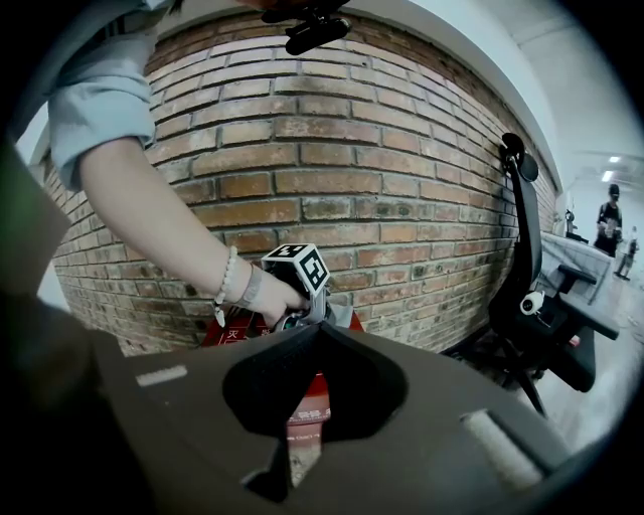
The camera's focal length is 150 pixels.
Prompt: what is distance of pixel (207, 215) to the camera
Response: 28.3 centimetres

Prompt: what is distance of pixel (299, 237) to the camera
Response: 33.3 centimetres

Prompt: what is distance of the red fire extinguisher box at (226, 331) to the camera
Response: 29.4 centimetres

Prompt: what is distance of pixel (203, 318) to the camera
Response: 34.6 centimetres

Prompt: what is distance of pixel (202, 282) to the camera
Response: 14.1 centimetres

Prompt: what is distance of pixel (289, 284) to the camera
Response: 23.7 centimetres

